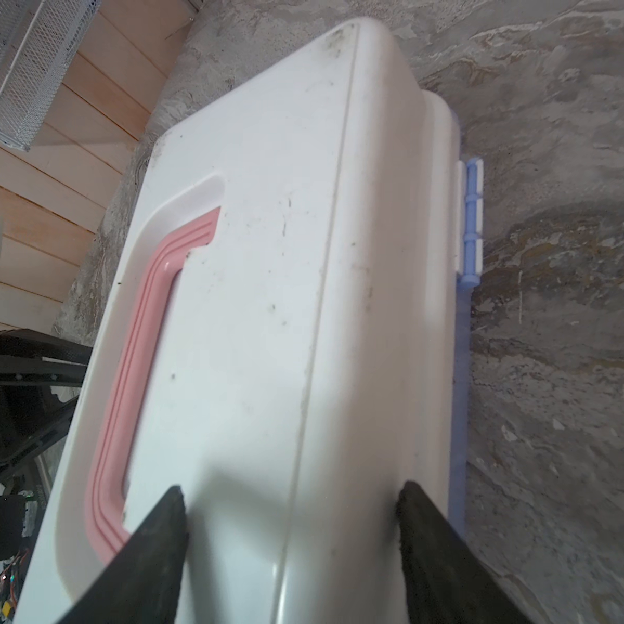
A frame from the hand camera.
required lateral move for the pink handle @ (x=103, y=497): left
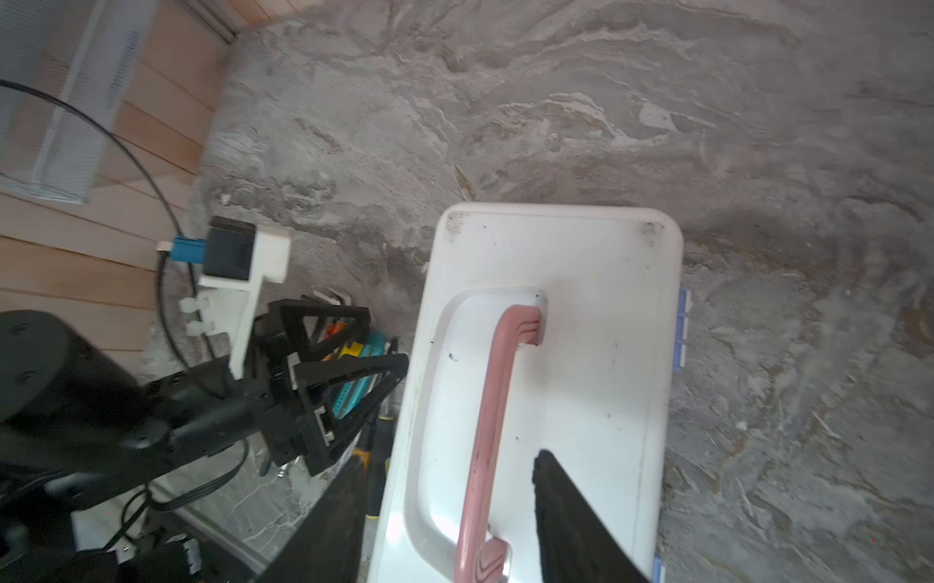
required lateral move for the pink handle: right
